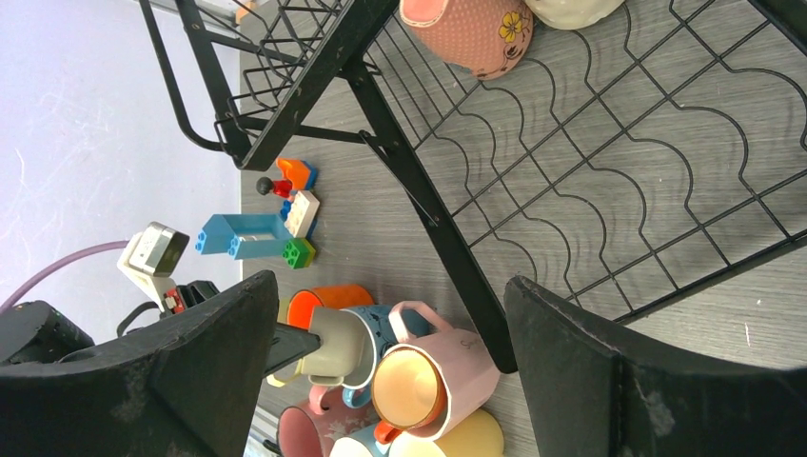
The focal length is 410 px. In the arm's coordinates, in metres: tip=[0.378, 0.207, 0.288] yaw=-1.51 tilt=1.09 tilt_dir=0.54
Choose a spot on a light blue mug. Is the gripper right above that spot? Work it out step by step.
Light blue mug: at (374, 314)
Going straight down, the gripper lands at: (597, 261)
Gap right in the image: about -0.198 m
Gap up in the image: about -0.056 m
Image right, in the arm's axes = (cos(yaw), sin(yaw)) = (cos(-1.51), sin(-1.51)) = (0.061, -0.998)
Image up, in the arm's axes = (-sin(yaw), cos(yaw)) = (0.998, 0.061)
Move = gap right * image right + gap up * image up = -0.198 * (0.061, -0.998) + (-0.056) * (0.998, 0.061) = (-0.068, 0.194) m
Goal = tip + move = (0.378, 0.207) + (-0.068, 0.194) = (0.310, 0.401) m
Distance to move = sqrt((-0.068)^2 + 0.194^2) = 0.206 m
Lined up (within 0.02 m)? 0.206 >= 0.02, so no
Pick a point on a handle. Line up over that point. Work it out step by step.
Handle: at (419, 307)
Going straight down, the gripper lands at: (597, 261)
Gap right in the image: about -0.154 m
Gap up in the image: about -0.047 m
Image right, in the arm's axes = (cos(yaw), sin(yaw)) = (cos(-1.51), sin(-1.51)) = (0.061, -0.998)
Image up, in the arm's axes = (-sin(yaw), cos(yaw)) = (0.998, 0.061)
Move = gap right * image right + gap up * image up = -0.154 * (0.061, -0.998) + (-0.047) * (0.998, 0.061) = (-0.056, 0.151) m
Goal = tip + move = (0.378, 0.207) + (-0.056, 0.151) = (0.322, 0.358) m
Distance to move = sqrt((-0.056)^2 + 0.151^2) = 0.161 m
Lined up already (within 0.02 m)? 0.161 >= 0.02, so no
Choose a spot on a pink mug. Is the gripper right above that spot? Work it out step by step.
Pink mug: at (452, 349)
Going straight down, the gripper lands at: (597, 261)
Gap right in the image: about -0.107 m
Gap up in the image: about -0.079 m
Image right, in the arm's axes = (cos(yaw), sin(yaw)) = (cos(-1.51), sin(-1.51)) = (0.061, -0.998)
Image up, in the arm's axes = (-sin(yaw), cos(yaw)) = (0.998, 0.061)
Move = gap right * image right + gap up * image up = -0.107 * (0.061, -0.998) + (-0.079) * (0.998, 0.061) = (-0.085, 0.102) m
Goal = tip + move = (0.378, 0.207) + (-0.085, 0.102) = (0.293, 0.309) m
Distance to move = sqrt((-0.085)^2 + 0.102^2) = 0.133 m
Lined up (within 0.02 m)? 0.133 >= 0.02, so no
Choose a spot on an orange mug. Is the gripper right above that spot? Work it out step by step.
Orange mug: at (343, 295)
Going straight down, the gripper lands at: (597, 261)
Gap right in the image: about -0.290 m
Gap up in the image: about -0.047 m
Image right, in the arm's axes = (cos(yaw), sin(yaw)) = (cos(-1.51), sin(-1.51)) = (0.061, -0.998)
Image up, in the arm's axes = (-sin(yaw), cos(yaw)) = (0.998, 0.061)
Move = gap right * image right + gap up * image up = -0.290 * (0.061, -0.998) + (-0.047) * (0.998, 0.061) = (-0.065, 0.287) m
Goal = tip + move = (0.378, 0.207) + (-0.065, 0.287) = (0.313, 0.494) m
Distance to move = sqrt((-0.065)^2 + 0.287^2) = 0.294 m
Lined up (within 0.02 m)? 0.294 >= 0.02, so no
